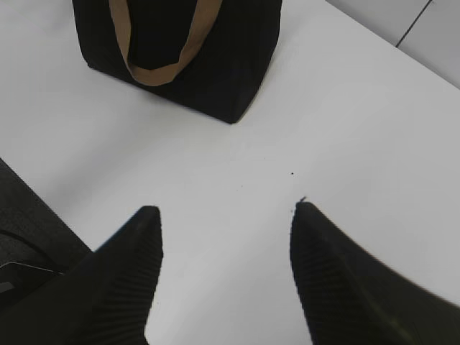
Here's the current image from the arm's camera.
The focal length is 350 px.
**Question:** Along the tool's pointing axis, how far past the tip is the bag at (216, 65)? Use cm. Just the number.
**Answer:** 35.8

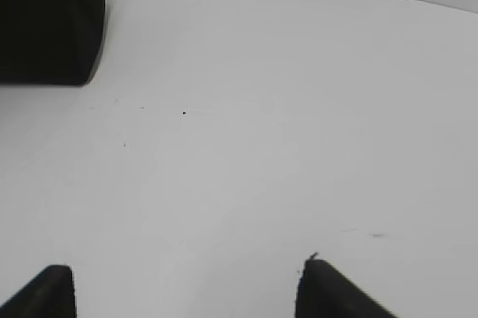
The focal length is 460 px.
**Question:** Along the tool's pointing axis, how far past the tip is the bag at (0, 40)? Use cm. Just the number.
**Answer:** 38.6

